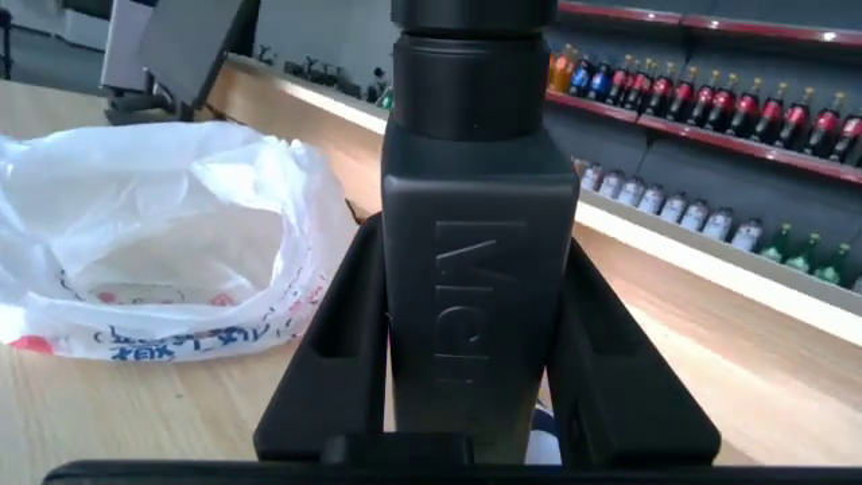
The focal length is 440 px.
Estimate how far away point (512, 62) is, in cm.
7.6
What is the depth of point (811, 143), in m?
1.54
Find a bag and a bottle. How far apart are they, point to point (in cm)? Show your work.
Bag: at (178, 227), depth ≈ 45.9 cm
Bottle: at (824, 130), depth ≈ 150.8 cm
Difference in the image plane ≈ 166.7 cm
Depth difference = 150.8 - 45.9 = 104.9 cm
Straight-line distance = sqrt(difference in the image plane^2 + depth difference^2) = sqrt(166.7^2 + 104.9^2) = 197.0 cm
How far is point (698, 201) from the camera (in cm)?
175.3
